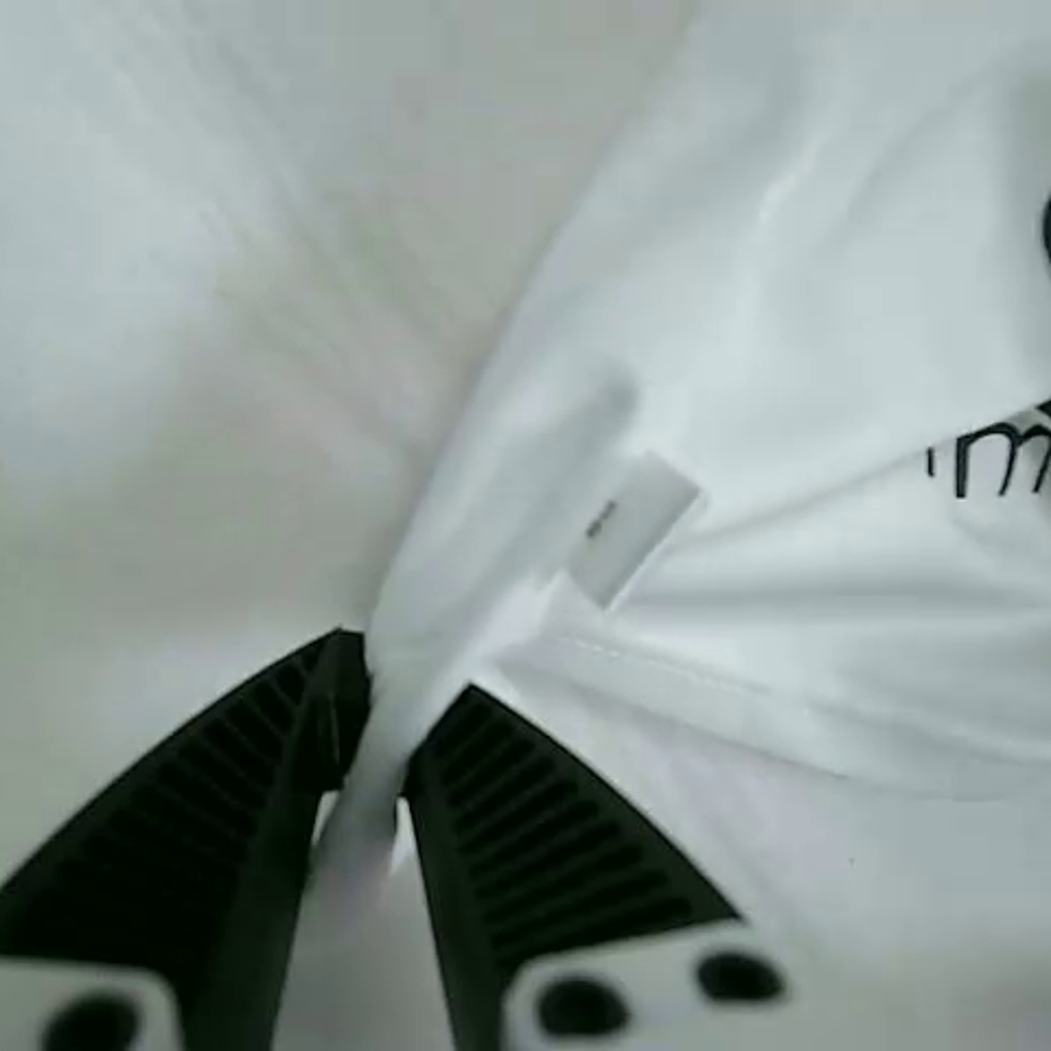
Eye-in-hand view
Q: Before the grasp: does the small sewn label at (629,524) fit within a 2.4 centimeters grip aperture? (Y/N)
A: Y.
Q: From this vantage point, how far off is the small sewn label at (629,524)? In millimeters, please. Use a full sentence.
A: The small sewn label at (629,524) is at a depth of 153 millimeters.
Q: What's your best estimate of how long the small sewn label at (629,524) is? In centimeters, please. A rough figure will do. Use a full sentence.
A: The true length of the small sewn label at (629,524), not its pixel size, is 2 centimeters.
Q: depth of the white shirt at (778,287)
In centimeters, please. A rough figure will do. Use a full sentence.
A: The white shirt at (778,287) appears at a camera distance of 15 centimeters.
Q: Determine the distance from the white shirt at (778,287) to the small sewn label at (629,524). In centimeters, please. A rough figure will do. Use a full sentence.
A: A straight line from the white shirt at (778,287) to the small sewn label at (629,524) would be 4 centimeters long.
